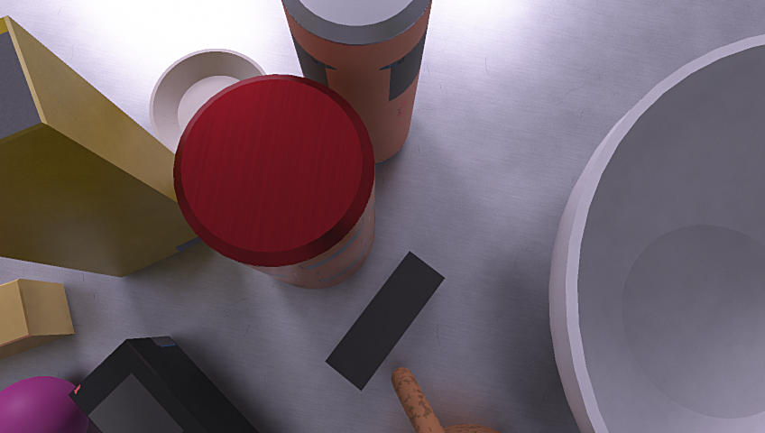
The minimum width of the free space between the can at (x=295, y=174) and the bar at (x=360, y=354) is 0.6 in.
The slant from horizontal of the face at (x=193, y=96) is 0°.
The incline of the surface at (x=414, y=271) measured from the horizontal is 0°.
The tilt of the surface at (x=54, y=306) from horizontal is 90°.
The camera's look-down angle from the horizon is 78°.
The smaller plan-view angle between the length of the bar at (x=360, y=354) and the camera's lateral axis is 52°.
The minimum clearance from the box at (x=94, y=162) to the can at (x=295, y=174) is 0.7 in.
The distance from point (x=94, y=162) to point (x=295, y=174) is 2.4 in.
